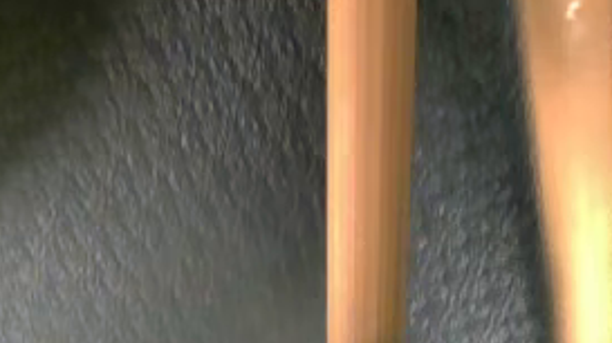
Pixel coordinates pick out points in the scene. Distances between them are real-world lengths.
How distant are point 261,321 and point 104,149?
0.037 metres

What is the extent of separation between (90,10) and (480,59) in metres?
0.053

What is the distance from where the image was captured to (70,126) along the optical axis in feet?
0.357

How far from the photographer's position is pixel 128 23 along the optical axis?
0.099m

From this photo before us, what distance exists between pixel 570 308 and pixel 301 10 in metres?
0.055

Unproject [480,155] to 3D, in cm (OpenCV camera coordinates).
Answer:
(2.4, -0.2, 9.7)

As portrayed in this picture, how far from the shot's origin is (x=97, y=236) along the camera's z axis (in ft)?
0.387

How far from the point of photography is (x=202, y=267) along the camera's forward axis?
0.116 meters

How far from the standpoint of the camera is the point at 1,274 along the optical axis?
12.6 cm

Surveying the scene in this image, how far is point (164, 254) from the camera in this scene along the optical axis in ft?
0.383

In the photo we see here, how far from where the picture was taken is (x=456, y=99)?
0.094 metres

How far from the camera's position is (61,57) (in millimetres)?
104

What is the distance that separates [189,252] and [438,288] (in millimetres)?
39

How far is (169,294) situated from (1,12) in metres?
0.050

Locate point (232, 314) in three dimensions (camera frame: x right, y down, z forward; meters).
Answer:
(-0.012, 0.023, 0.120)

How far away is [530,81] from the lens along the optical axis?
0.084 meters

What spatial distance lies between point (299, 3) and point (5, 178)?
0.185ft

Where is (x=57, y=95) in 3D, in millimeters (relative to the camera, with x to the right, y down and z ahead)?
(-36, -11, 107)
